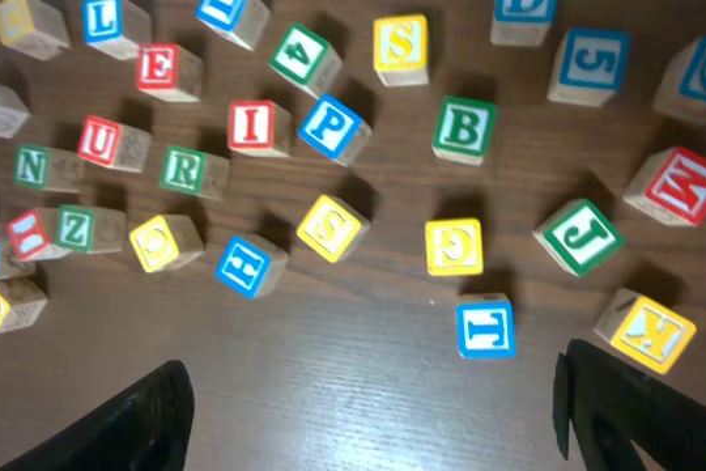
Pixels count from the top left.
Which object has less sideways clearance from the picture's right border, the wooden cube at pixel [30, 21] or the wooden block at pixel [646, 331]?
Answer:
The wooden block
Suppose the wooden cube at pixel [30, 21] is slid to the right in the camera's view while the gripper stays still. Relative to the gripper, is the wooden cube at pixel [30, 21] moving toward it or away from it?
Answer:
Toward it
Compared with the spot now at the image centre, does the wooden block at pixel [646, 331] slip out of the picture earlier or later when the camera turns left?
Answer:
Earlier
